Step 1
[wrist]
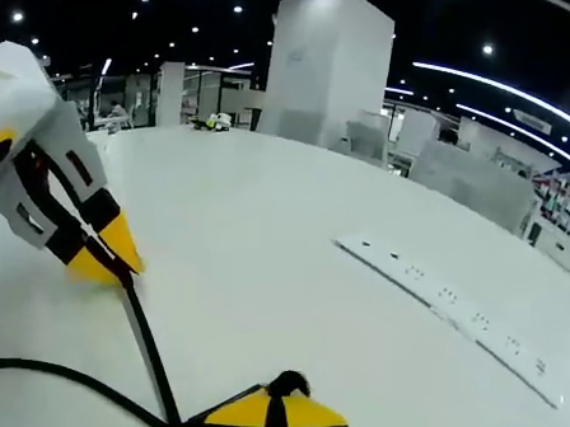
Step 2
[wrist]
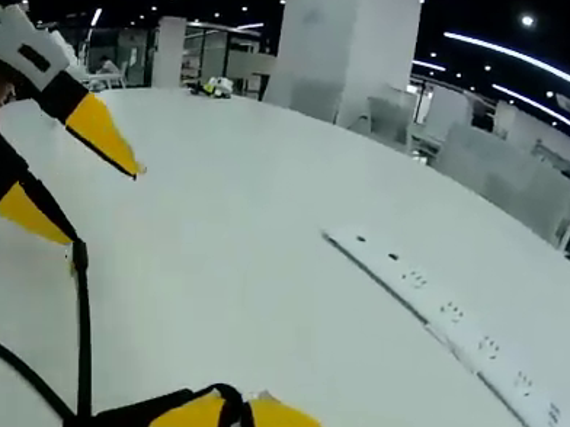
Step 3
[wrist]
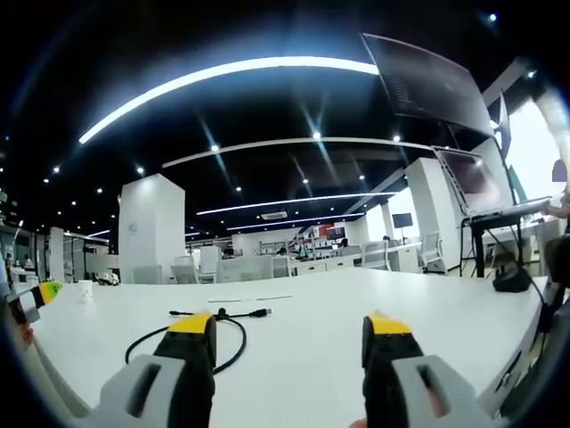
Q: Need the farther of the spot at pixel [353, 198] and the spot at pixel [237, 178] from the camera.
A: the spot at pixel [353, 198]
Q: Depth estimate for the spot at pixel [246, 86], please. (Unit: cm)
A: approximately 176.2 centimetres
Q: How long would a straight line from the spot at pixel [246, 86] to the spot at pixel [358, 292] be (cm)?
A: approximately 238.3 centimetres
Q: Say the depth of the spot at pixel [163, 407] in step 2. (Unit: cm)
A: approximately 9.8 centimetres
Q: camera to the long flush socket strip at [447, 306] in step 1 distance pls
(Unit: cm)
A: approximately 19.6 centimetres
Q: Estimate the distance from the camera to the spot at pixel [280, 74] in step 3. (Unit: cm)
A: approximately 164.5 centimetres
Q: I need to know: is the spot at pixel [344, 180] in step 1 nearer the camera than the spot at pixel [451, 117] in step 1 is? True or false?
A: true
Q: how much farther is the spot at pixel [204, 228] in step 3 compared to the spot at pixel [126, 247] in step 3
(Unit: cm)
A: approximately 281.6 centimetres
